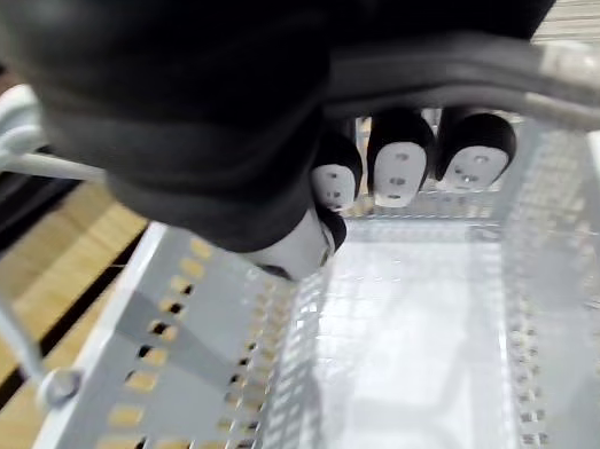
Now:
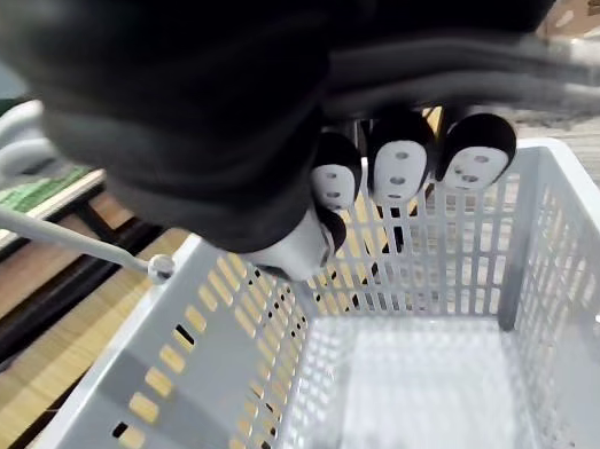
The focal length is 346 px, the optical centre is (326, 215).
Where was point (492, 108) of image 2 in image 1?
on the gripper
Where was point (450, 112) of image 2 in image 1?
on the gripper
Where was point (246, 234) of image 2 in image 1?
on the gripper
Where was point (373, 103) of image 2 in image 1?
on the gripper
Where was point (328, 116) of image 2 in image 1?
on the gripper
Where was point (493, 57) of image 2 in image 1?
on the gripper
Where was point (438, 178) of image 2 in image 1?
on the gripper
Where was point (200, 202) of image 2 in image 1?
on the gripper
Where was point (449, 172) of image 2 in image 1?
on the gripper
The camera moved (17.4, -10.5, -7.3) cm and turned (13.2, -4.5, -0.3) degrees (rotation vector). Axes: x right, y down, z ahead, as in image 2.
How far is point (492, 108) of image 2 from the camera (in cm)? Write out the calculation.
Match in image 1: it moves with the camera, so can't triangulate
Estimated depth ≈ 7.8 cm
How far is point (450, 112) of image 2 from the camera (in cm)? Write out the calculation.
Match in image 1: it moves with the camera, so can't triangulate
Estimated depth ≈ 8.4 cm
